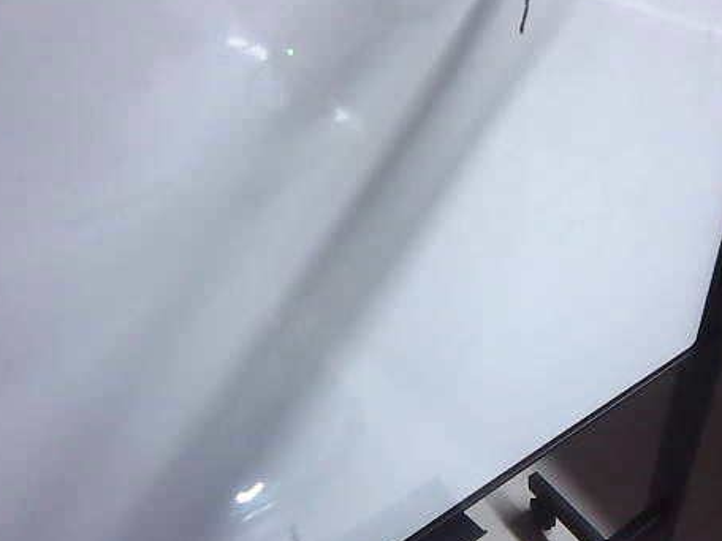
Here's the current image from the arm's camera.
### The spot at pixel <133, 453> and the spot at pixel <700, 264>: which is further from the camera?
spot at pixel <700, 264>

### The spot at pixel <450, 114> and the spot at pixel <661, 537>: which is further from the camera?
spot at pixel <661, 537>

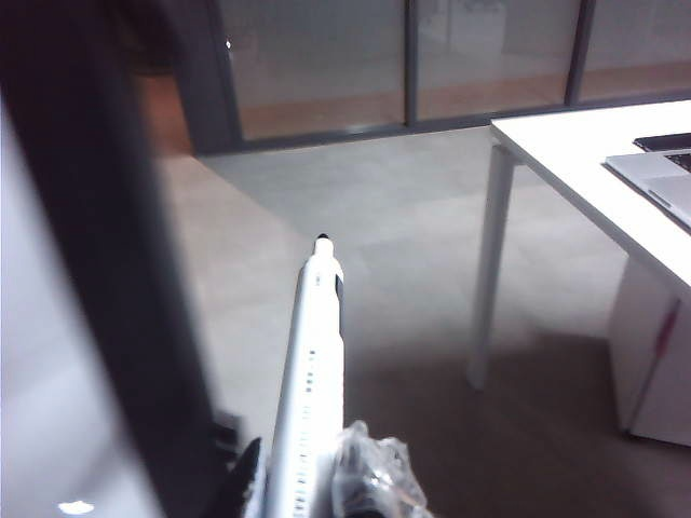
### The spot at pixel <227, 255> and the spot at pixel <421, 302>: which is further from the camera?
spot at pixel <227, 255>

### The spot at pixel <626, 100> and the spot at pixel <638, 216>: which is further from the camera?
spot at pixel <626, 100>

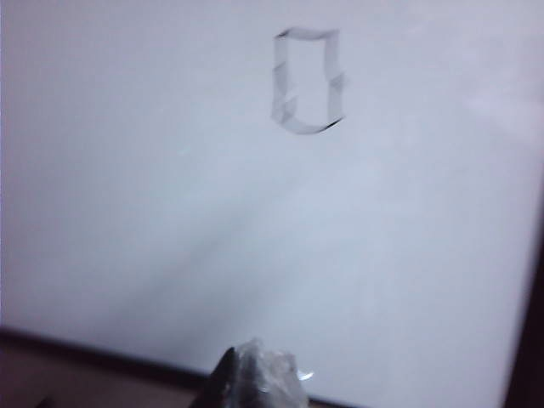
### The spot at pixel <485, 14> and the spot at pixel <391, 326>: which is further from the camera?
spot at pixel <391, 326>

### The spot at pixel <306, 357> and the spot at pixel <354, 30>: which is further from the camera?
spot at pixel <306, 357>

